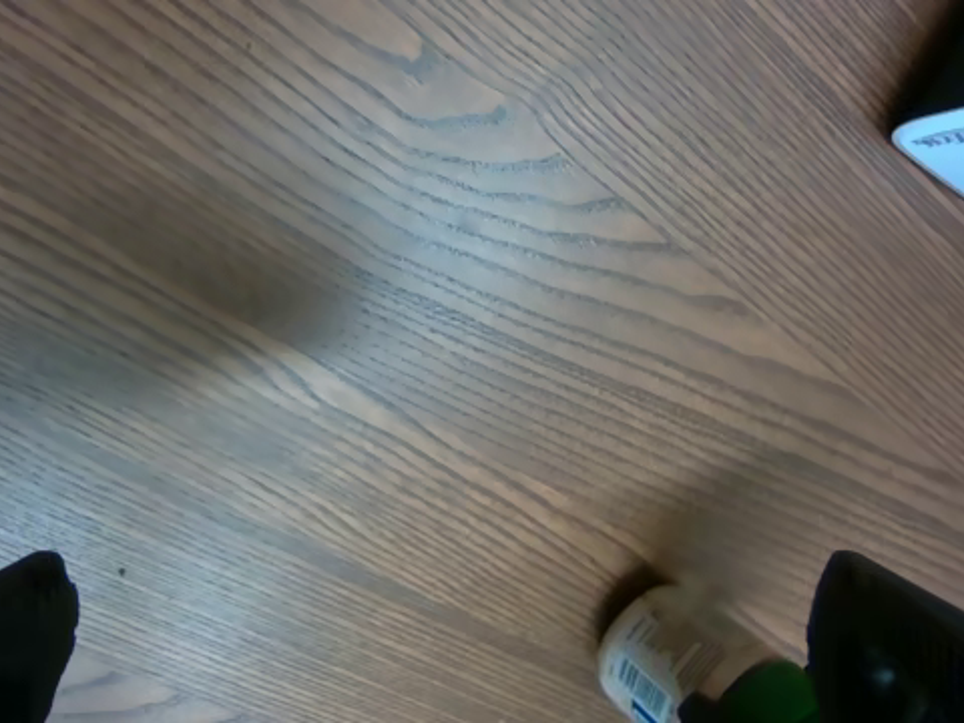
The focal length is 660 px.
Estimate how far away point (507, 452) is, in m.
0.29
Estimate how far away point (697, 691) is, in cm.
26.7
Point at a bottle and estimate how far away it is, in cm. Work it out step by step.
Pixel: (689, 669)
Edge pixels: (599, 653), (776, 653)
Span in the image = 776 − 599 = 177 px
Actual span ≈ 7.9 cm
Distance = focal length × actual span ÷ span in the image = 660 × 7.9 ÷ 177 = 29.5 cm
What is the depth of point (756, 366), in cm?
30.6
